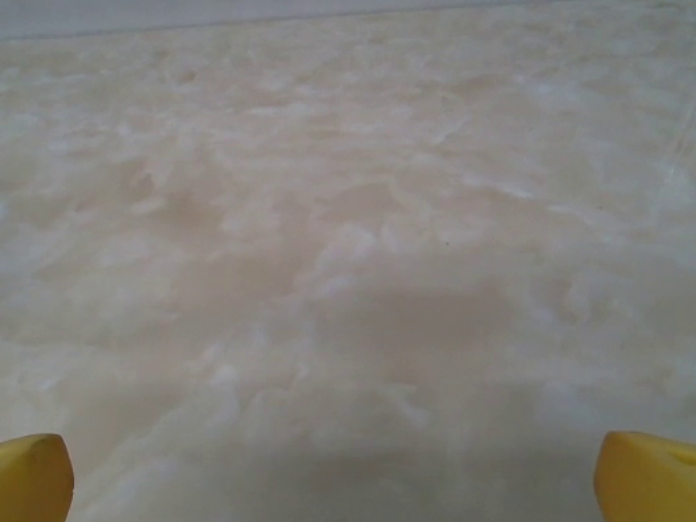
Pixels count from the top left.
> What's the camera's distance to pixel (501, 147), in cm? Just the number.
27.1
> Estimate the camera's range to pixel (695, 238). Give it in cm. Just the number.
21.9
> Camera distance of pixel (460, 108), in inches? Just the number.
11.8
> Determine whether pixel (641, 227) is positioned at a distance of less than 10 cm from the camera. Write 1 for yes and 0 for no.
0
